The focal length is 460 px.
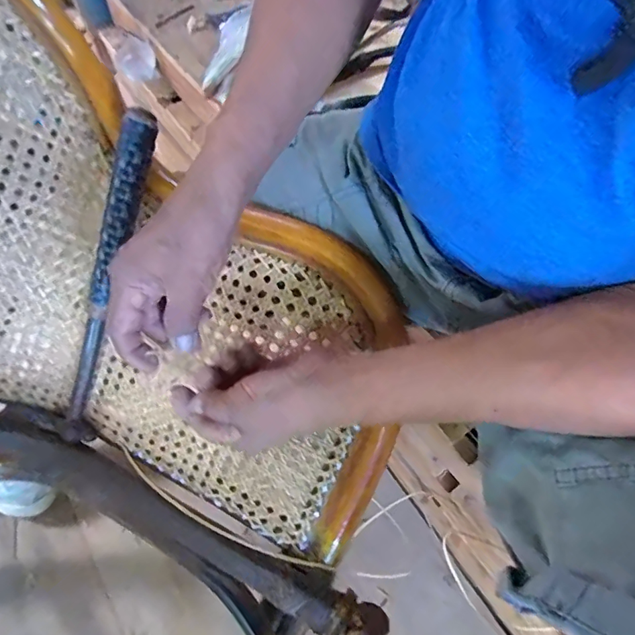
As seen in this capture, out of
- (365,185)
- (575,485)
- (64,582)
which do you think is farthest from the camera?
(64,582)

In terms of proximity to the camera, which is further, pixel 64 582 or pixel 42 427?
pixel 64 582

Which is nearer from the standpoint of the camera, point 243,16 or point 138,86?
point 243,16

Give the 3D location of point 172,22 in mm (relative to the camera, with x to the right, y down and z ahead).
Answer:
(-209, -424, 667)

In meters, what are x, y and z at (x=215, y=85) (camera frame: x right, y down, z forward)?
(-0.130, -0.295, 0.591)

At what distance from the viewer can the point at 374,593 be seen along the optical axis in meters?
0.599

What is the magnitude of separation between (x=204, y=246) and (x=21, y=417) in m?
0.297

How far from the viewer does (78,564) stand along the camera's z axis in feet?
2.002

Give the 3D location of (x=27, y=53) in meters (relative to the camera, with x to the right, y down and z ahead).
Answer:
(-0.249, -0.227, 0.399)

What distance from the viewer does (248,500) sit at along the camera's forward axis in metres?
0.424

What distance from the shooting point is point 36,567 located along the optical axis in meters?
0.603

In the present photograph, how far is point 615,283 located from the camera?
26.8cm

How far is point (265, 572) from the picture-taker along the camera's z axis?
409 mm

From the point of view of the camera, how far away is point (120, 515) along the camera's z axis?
1.422 feet

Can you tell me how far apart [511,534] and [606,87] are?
27.1cm

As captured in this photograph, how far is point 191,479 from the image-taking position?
0.435 metres

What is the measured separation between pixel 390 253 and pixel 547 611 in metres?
0.256

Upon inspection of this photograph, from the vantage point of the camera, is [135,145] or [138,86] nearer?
[135,145]

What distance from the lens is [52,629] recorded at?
0.575 metres

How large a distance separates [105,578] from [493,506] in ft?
1.736

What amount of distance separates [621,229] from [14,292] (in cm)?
47.1

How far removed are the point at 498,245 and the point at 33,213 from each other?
1.294 ft

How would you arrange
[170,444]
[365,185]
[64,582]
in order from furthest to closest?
[64,582], [170,444], [365,185]
